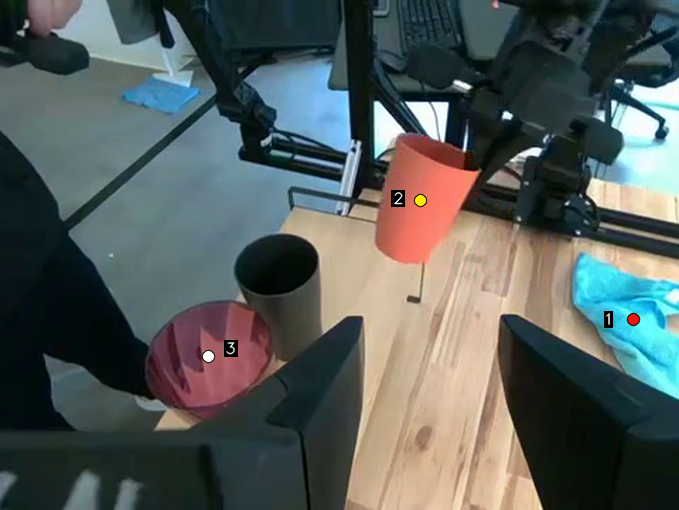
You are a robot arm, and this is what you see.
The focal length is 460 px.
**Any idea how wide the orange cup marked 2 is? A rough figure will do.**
7 cm

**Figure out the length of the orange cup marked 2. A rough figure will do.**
11 cm

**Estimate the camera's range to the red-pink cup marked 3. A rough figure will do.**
35 cm

